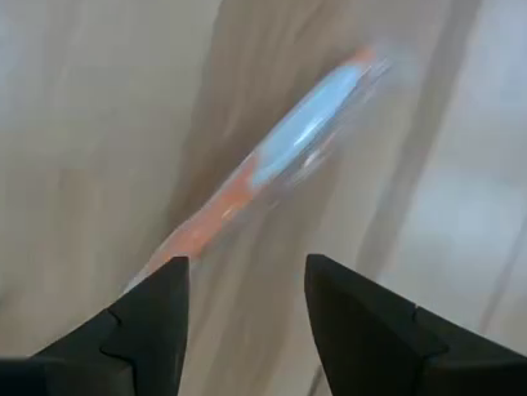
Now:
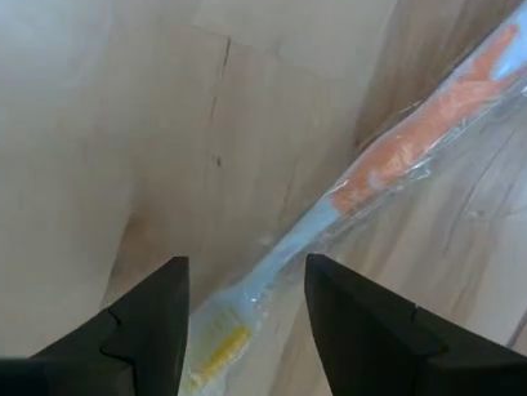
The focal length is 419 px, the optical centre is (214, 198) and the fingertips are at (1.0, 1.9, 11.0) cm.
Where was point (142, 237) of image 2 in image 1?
[8, 313]
